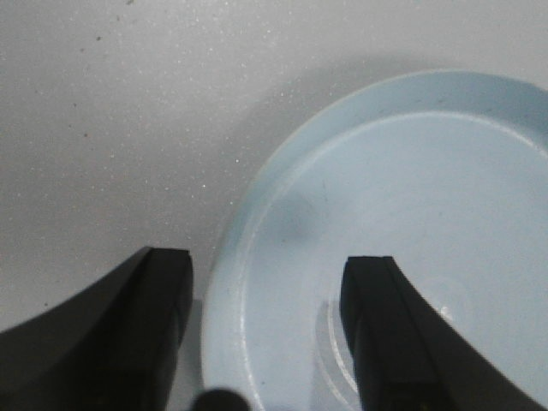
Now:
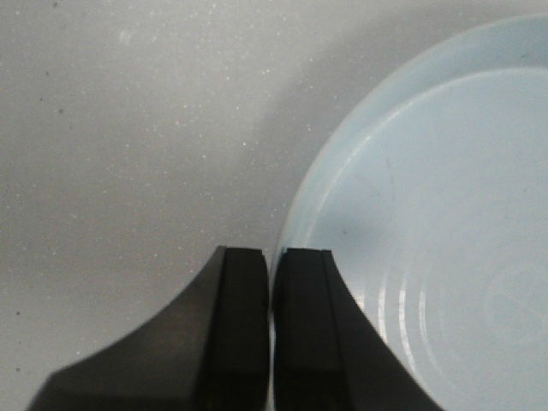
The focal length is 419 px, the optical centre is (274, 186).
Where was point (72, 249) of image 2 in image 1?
[92, 250]
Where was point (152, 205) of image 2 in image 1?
[159, 213]
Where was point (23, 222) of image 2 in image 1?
[52, 227]
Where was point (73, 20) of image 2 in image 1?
[95, 63]
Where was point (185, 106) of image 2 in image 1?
[187, 131]
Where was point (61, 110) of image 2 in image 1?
[85, 135]
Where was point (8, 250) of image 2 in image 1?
[39, 251]
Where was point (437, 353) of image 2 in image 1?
hidden
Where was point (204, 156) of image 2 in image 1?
[202, 171]
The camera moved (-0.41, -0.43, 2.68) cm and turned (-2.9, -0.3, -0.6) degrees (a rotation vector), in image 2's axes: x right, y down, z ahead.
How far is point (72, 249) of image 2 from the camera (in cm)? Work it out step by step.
Same point in image 1: (92, 250)
Lens distortion: small
With the camera's turn undone = (92, 250) rotated by (2.9, 0.3, 0.6) degrees = (95, 226)
Disparity in x = 95 - 72 = 23 px
Pixels from centre = 95 - 274 = -179 px
Depth = (focal length * move right - pixels from centre * move ahead) / disparity = (419 * (-0.41) - (-179) * 2.68) / 23 = (-171.79 - (-479.72)) / 23 = 307.93 / 23 = 13.4 cm
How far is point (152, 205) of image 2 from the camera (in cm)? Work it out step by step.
Same point in image 1: (159, 213)
Lens distortion: small
With the camera's turn undone = (159, 213) rotated by (2.9, 0.3, 0.6) degrees = (161, 191)
Disparity in y = 191 - 205 = -14 px
Pixels from centre = 191 - 186 = 5 px
Depth = (focal length * move down - pixels from centre * move ahead) / disparity = (419 * (-0.43) - 5 * 2.68) / (-14) = (-180.17 - 13.4) / (-14) = -193.57 / (-14) = 13.8 cm
